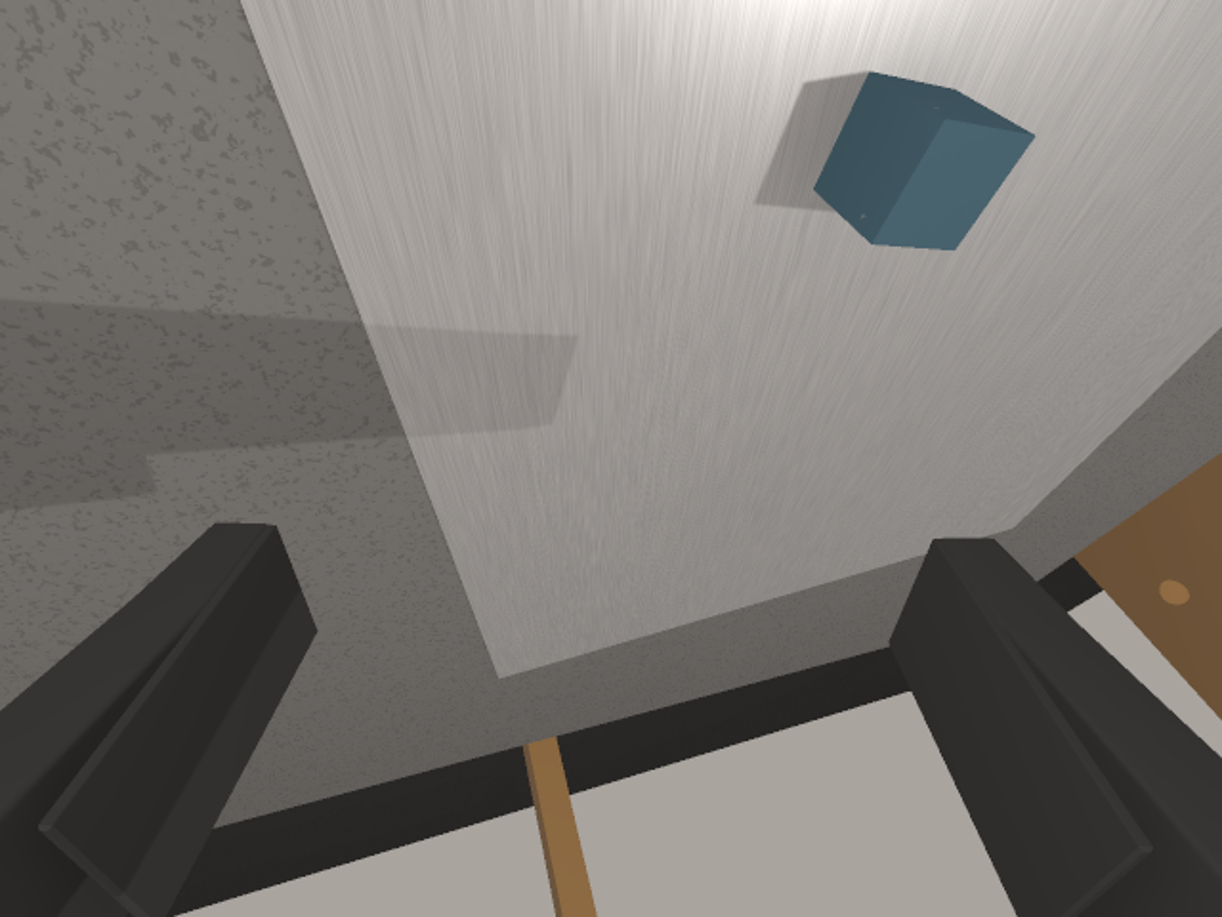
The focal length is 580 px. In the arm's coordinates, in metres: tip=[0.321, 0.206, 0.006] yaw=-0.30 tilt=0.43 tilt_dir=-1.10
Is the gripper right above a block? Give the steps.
Block: at (917, 163)
Going straight down, the gripper lands at: (531, 362)
Offset right in the picture ≈ 0.062 m
Offset up in the picture ≈ 0.044 m
Picture right, in the arm's axes = (cos(yaw), sin(yaw)) = (cos(-0.30), sin(-0.30)) = (0.955, -0.296)
Picture up, in the arm's axes = (-sin(yaw), cos(yaw)) = (0.296, 0.955)
Move = offset right × picture right + offset up × picture up = 0.062 × (0.955, -0.296) + 0.044 × (0.296, 0.955) = (0.072, 0.024) m
Goal = tip + move = (0.321, 0.206) + (0.072, 0.024) = (0.393, 0.230) m
Distance to move = √(0.072² + 0.024²) = 0.076 m
Lined up (within 0.02 m)? 0.076 ≥ 0.02, so no
